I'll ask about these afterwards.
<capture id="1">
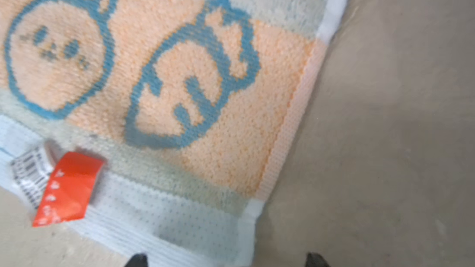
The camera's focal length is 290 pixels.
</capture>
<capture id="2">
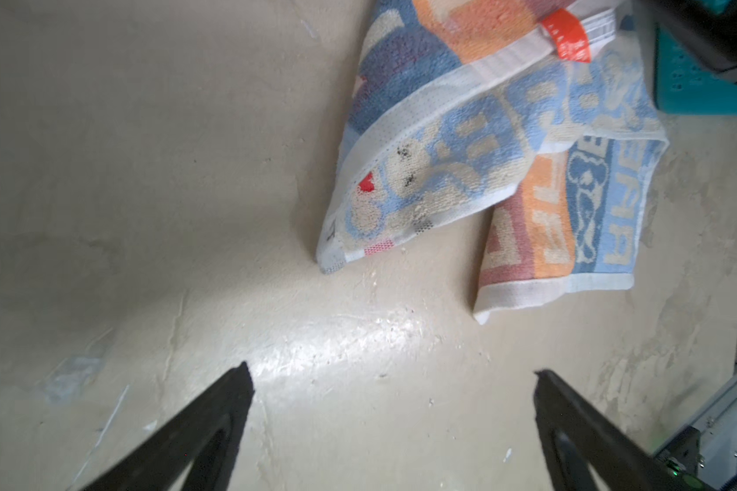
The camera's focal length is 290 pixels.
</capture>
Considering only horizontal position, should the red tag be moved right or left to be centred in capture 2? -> left
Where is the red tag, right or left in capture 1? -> left
